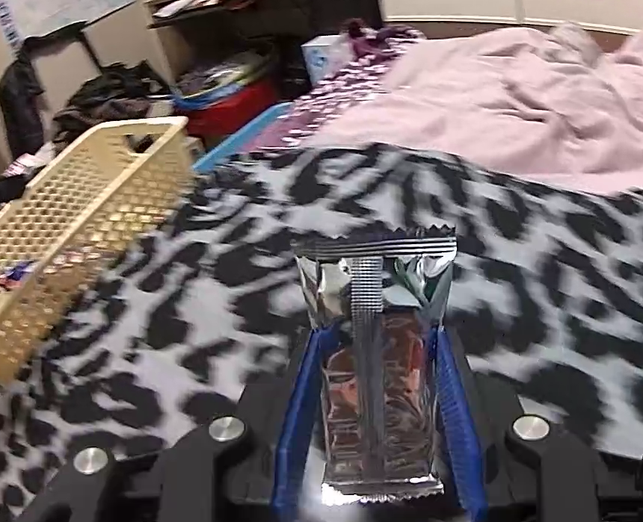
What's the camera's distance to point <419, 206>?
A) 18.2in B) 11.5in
B
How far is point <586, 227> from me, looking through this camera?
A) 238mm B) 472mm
A
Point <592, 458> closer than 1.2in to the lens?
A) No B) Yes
A
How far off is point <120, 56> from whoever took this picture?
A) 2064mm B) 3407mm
A
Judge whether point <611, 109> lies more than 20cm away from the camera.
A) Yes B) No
A
